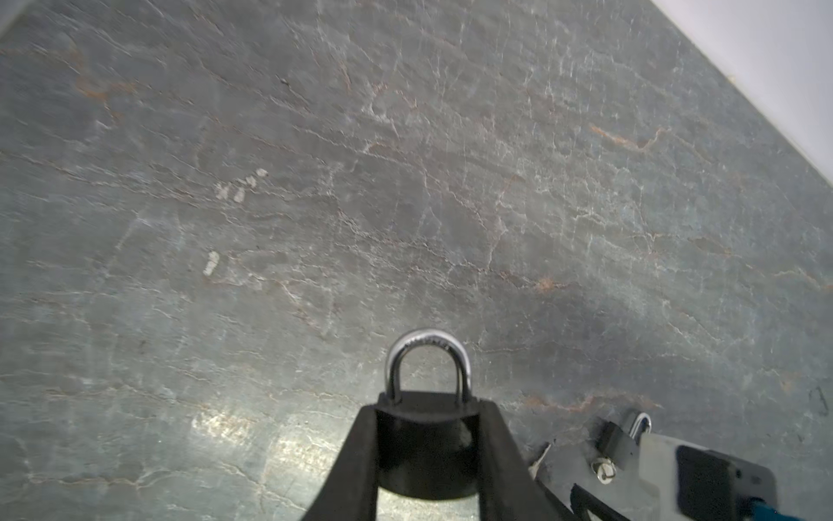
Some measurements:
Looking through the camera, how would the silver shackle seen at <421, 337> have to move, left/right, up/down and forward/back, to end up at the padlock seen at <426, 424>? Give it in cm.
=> Right by 0.2 cm; down by 1.8 cm; back by 1.4 cm
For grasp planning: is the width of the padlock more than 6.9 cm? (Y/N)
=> N
